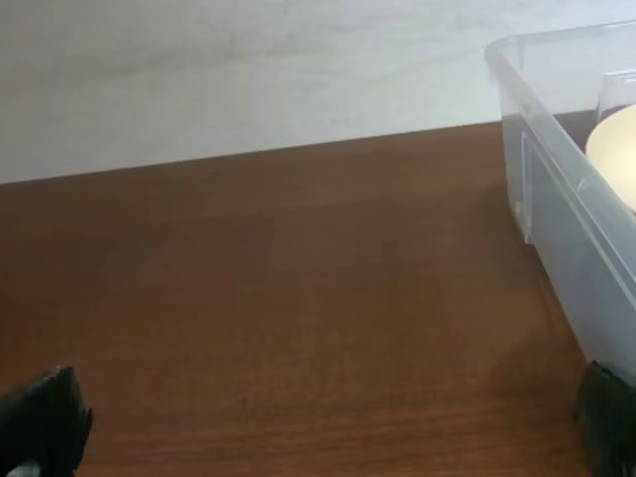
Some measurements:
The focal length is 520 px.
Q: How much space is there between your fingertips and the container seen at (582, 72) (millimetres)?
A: Close to 395 mm.
